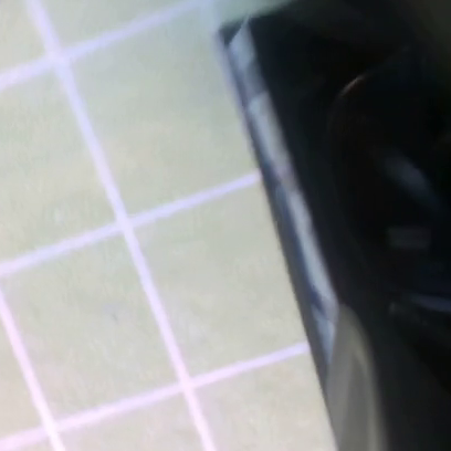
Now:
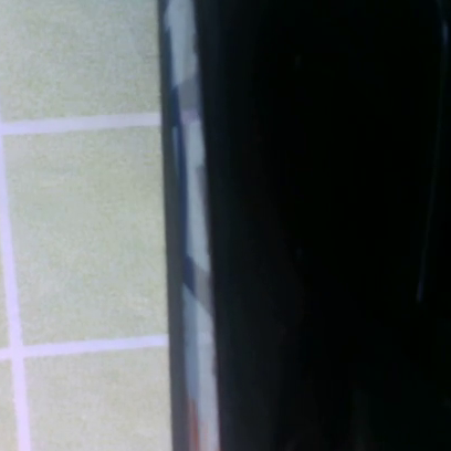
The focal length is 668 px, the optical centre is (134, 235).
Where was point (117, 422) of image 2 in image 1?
[279, 421]
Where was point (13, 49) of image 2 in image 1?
[123, 161]
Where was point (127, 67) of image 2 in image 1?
[212, 149]
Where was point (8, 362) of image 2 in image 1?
[181, 393]
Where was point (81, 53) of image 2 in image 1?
[174, 149]
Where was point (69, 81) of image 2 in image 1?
[170, 172]
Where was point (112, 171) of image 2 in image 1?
[221, 230]
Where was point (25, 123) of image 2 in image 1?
[146, 213]
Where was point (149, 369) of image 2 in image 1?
[293, 374]
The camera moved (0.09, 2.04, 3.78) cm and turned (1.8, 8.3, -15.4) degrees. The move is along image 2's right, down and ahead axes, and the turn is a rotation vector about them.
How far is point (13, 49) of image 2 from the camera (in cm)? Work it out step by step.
Match in image 1: (123, 161)
Lens distortion: small
Without the rotation = (123, 161) rotated by (-1.8, -8.3, 15.4) degrees = (44, 168)
Parallax in y = 168 - 49 = 119 px
Pixels from centre = 168 - 235 = -67 px
Depth = (focal length · move down - pixels from centre · move ahead) / parallax = (668 · 2.04 - (-67) · 3.78) / 119 = (1362.72 - (-253.26)) / 119 = 1615.98 / 119 = 13.6 cm
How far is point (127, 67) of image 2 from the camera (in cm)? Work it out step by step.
Match in image 1: (212, 149)
Lens distortion: small
Without the rotation = (212, 149) rotated by (-1.8, -8.3, 15.4) degrees = (133, 181)
Parallax in y = 181 - 67 = 114 px
Pixels from centre = 181 - 235 = -54 px
Depth = (focal length · move down - pixels from centre · move ahead) / parallax = (668 · 2.04 - (-54) · 3.78) / 114 = (1362.72 - (-204.12)) / 114 = 1566.84 / 114 = 13.7 cm
